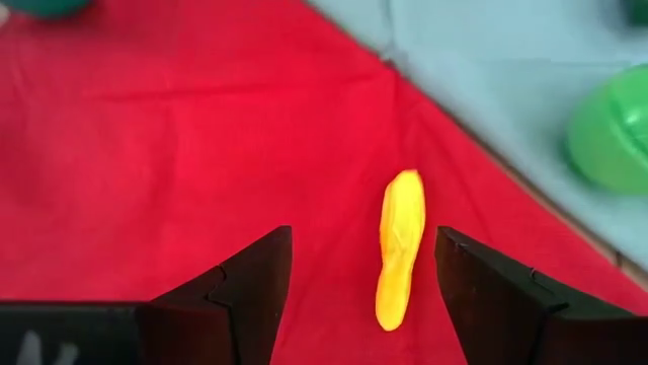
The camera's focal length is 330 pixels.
Seen from the camera, point (69,283) lies at a depth of 0.140m.
The Euclidean distance from point (300,48) to the small yellow toy vegetable at (398,248) measures 0.111m.
Out of point (300,48) and the small yellow toy vegetable at (398,248), closest to the camera is the small yellow toy vegetable at (398,248).
The estimated depth of point (174,243) from the camera is 0.144m.
Point (56,161) sits 0.159m from the camera.
Seen from the camera, point (281,68) lies at a depth of 0.166m.
